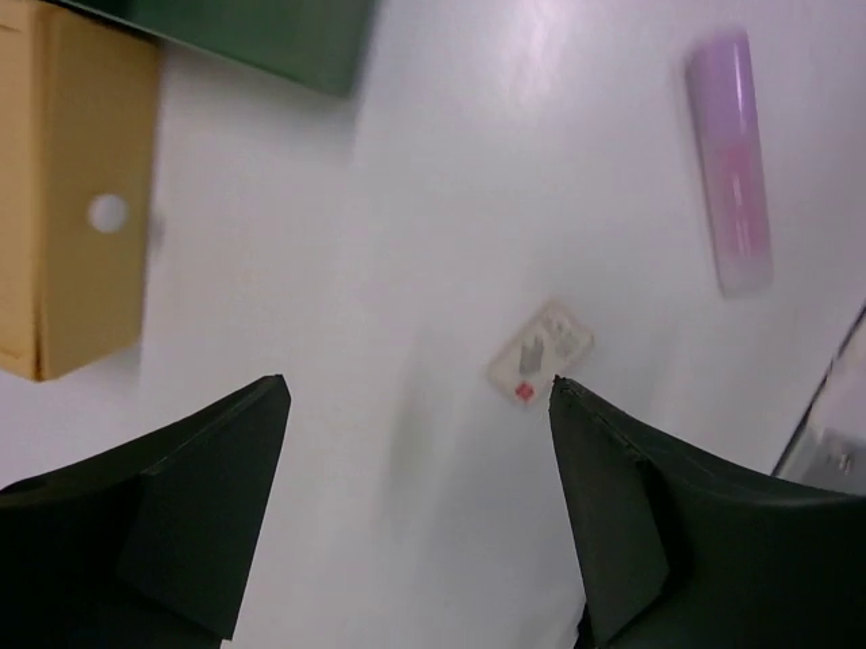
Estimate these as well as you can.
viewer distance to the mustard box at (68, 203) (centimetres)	27
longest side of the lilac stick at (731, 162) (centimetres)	12
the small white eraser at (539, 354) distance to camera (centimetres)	29
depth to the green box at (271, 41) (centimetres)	28
